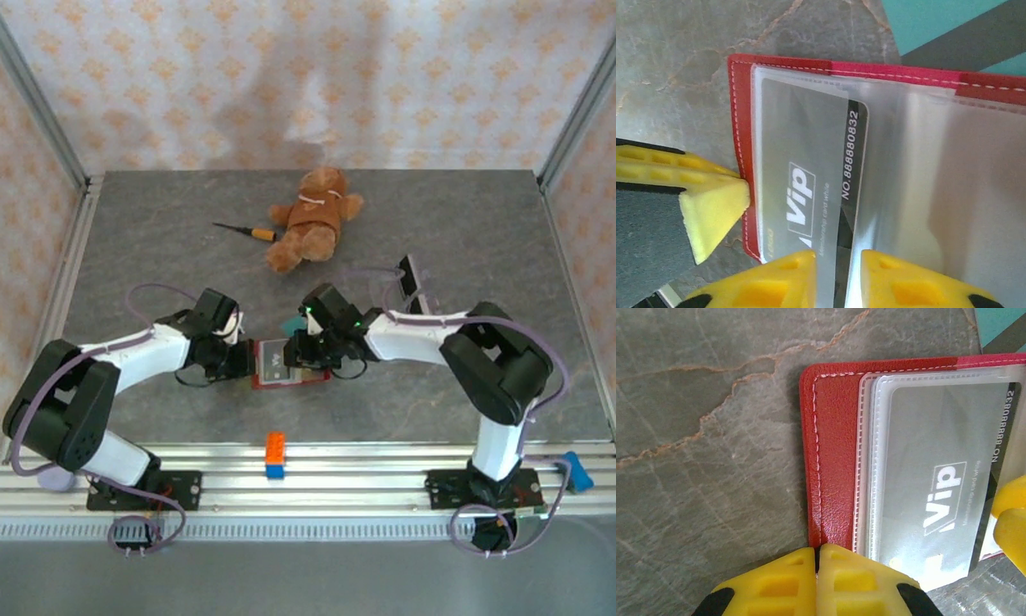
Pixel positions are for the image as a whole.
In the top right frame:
The along-axis distance from the fingertips to the grey VIP credit card at [809, 171] works out to 2.0 cm.
The along-axis distance from the fingertips to the teal credit card at [947, 7] works out to 1.4 cm.
The distance between the camera and the holder at [1014, 86] comes out to 6.4 cm.
